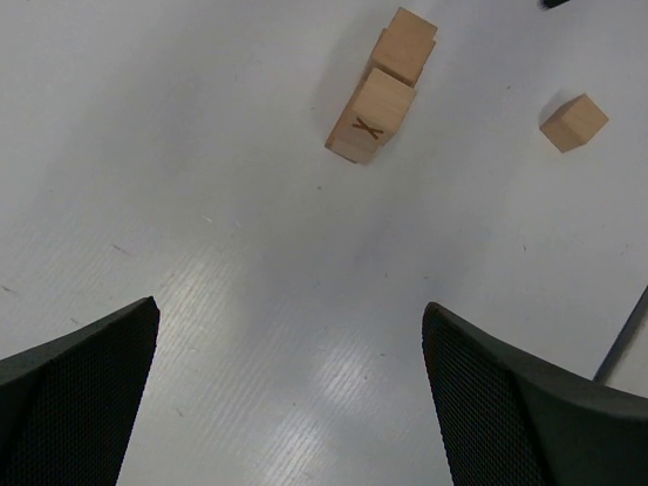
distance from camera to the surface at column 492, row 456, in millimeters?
91 mm
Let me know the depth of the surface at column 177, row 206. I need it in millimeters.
353 mm
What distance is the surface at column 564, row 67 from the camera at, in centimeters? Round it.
40 cm
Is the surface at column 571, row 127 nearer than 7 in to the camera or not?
Nope
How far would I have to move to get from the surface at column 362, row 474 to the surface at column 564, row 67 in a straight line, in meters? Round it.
0.38 m
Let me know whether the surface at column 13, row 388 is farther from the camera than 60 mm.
Yep
